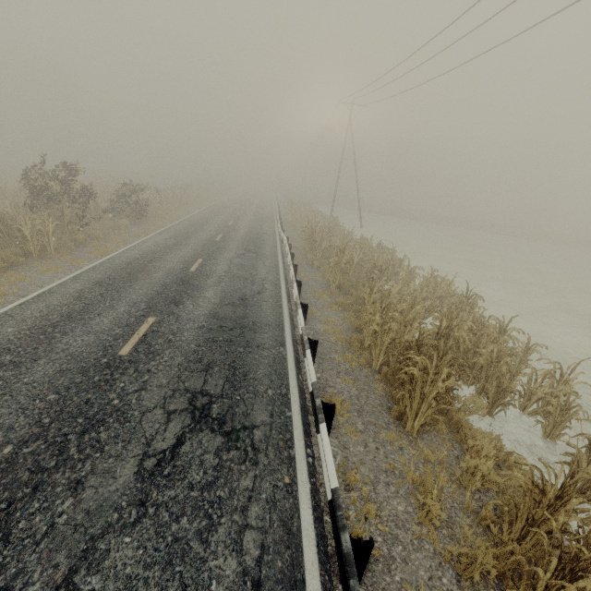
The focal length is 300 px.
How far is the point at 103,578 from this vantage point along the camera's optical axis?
2.95 metres

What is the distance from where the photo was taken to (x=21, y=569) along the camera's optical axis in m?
2.92

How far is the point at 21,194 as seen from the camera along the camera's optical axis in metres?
18.3

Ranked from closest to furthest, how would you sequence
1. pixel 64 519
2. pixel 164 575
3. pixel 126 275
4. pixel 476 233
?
1. pixel 164 575
2. pixel 64 519
3. pixel 126 275
4. pixel 476 233

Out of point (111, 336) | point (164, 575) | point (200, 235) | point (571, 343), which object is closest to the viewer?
point (164, 575)

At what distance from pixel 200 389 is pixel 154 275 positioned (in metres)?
6.53

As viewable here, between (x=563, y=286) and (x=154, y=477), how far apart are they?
2899cm

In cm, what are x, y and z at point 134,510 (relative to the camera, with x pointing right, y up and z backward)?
(-194, -258, -355)

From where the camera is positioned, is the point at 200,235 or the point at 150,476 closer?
the point at 150,476

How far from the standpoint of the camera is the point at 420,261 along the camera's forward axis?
2350cm

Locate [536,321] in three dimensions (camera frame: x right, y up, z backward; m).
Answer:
(11.47, -1.25, -14.09)

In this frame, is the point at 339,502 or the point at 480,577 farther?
the point at 480,577

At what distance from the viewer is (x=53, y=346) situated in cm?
621

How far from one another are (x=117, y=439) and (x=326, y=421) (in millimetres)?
3175

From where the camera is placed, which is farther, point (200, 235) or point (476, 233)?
point (476, 233)

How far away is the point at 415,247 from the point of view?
29328mm

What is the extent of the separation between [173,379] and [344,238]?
15802 mm

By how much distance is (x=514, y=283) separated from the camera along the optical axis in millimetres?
21031

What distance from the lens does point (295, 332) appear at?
8547 mm

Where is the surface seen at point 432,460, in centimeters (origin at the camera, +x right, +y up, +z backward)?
(236, -283, -508)
